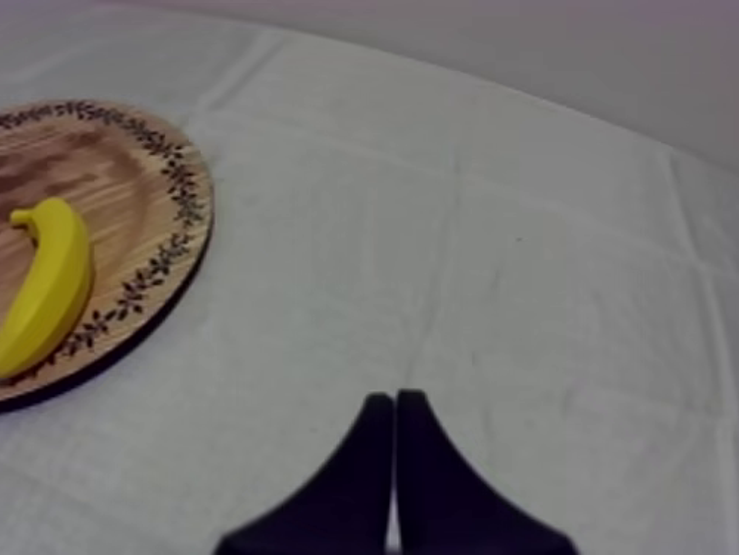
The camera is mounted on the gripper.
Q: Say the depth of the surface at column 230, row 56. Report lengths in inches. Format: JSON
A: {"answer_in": 21.5}
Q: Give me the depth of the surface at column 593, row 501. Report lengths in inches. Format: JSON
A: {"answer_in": 11.0}
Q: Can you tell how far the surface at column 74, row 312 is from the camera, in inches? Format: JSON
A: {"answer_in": 11.4}
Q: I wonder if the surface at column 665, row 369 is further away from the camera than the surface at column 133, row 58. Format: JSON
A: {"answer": false}
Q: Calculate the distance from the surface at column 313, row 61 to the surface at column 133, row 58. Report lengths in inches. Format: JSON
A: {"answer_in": 7.4}
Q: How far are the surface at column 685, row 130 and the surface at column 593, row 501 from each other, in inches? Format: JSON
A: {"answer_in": 19.2}
